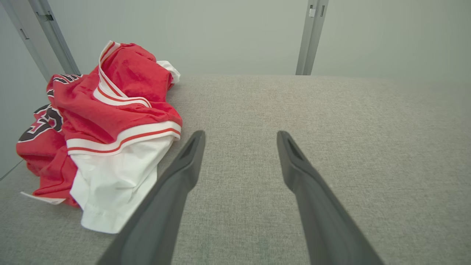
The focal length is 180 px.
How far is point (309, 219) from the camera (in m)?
0.064
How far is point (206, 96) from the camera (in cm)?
34.3
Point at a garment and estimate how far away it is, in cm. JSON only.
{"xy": [103, 121], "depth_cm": 19.7}
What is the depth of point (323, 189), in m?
0.067
